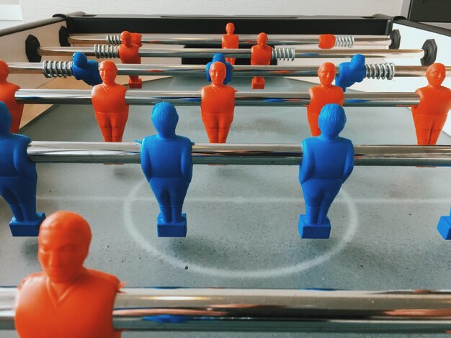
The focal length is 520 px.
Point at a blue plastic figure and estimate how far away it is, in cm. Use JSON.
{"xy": [324, 171], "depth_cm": 43.6}
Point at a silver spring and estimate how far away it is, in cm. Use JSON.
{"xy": [57, 68], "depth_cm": 64.8}
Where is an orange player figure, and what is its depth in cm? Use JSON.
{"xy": [431, 106], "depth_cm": 59.2}
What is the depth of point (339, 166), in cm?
43.4
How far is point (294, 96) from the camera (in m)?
0.563
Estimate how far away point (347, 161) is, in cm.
43.1
